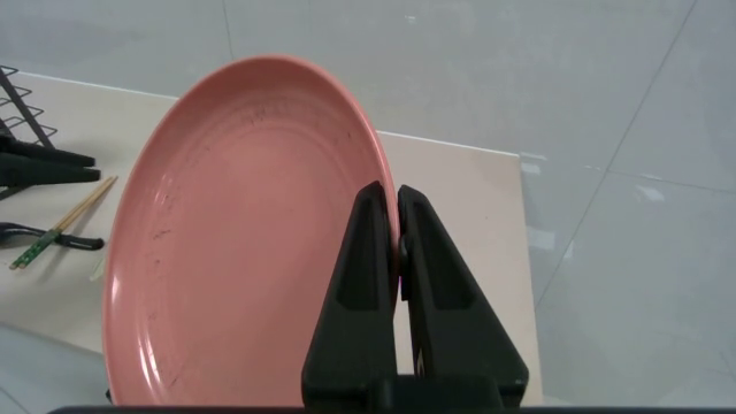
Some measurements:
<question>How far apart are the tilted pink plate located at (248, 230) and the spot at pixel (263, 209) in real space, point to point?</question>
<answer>around 0.5 inches</answer>
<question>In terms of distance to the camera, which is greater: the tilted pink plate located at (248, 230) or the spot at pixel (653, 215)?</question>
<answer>the spot at pixel (653, 215)</answer>
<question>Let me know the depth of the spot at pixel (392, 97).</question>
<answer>around 29.1 inches</answer>
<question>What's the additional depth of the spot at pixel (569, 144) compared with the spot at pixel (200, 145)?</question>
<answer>around 20.0 inches</answer>
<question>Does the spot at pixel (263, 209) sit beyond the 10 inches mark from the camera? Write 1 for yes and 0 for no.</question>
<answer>0</answer>
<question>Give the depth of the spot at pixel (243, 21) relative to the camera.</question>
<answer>around 29.0 inches</answer>
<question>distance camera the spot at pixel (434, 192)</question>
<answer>around 23.5 inches</answer>
